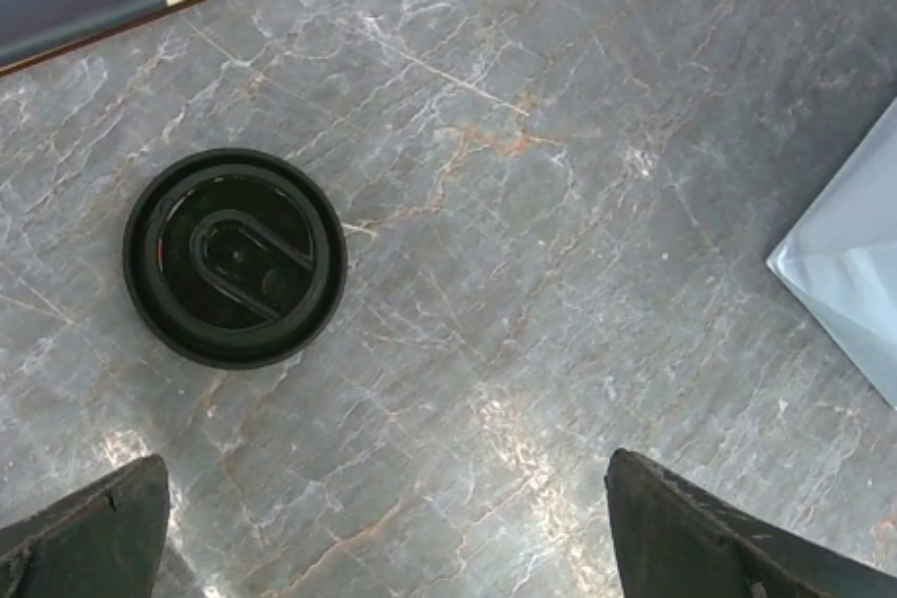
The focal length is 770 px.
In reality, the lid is 9 cm wide.
